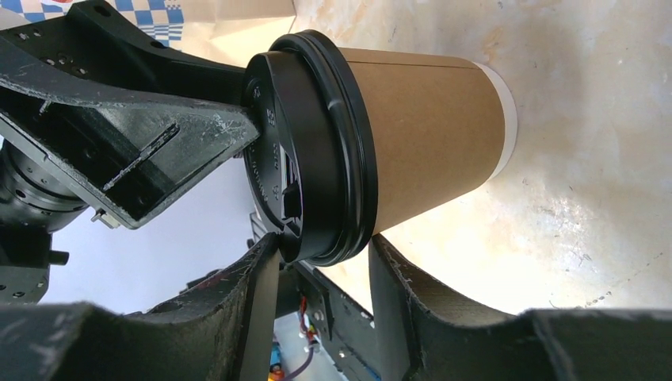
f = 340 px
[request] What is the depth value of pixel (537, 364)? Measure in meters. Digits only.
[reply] 0.032
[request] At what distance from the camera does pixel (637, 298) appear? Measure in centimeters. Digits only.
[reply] 12.1
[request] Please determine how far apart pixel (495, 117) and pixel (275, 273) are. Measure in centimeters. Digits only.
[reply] 10.5
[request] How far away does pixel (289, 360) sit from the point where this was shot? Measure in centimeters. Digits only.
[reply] 69.6
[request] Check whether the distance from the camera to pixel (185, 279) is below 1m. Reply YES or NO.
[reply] YES
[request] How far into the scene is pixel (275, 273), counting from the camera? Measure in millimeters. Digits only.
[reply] 109
